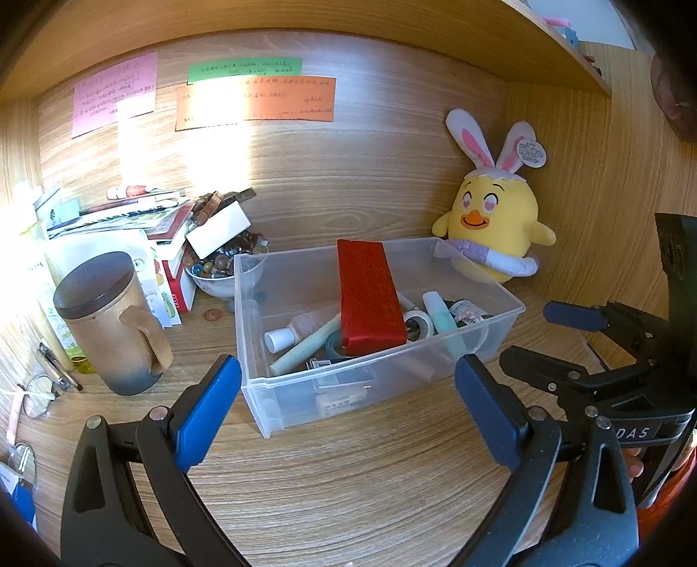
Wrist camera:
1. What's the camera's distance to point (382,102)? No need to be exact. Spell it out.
thirty-one centimetres
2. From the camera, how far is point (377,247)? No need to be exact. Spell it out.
thirty centimetres
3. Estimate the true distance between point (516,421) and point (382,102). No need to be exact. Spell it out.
thirty-nine centimetres
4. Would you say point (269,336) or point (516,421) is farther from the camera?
point (269,336)
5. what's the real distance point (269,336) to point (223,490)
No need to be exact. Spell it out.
fifteen centimetres
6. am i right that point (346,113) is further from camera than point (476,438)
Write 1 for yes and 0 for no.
1
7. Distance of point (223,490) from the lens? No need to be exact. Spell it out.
fourteen centimetres
